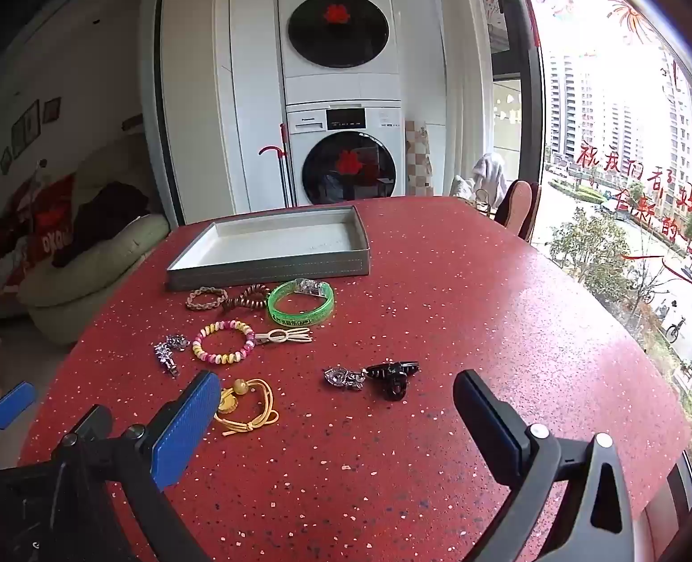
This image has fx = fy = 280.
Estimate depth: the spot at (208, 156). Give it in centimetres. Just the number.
98.8
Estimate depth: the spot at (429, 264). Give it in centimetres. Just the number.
38.4
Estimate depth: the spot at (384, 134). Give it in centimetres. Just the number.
129.0
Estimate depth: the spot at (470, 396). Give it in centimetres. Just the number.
8.9
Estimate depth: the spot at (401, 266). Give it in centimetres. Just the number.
38.0
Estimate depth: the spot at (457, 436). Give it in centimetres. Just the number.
16.5
